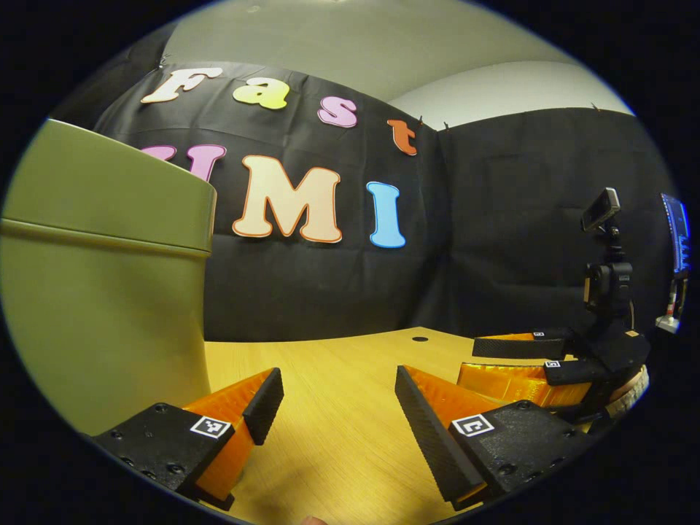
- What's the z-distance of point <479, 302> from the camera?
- 0.818 meters
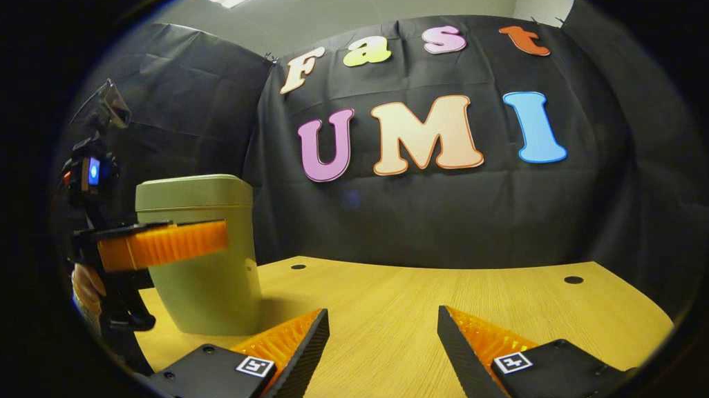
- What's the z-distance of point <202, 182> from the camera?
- 0.262 meters
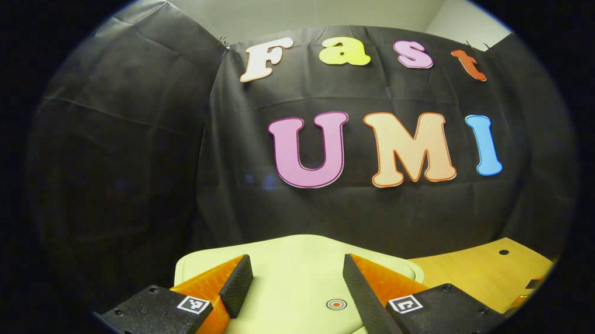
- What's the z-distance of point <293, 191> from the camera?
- 0.638 meters
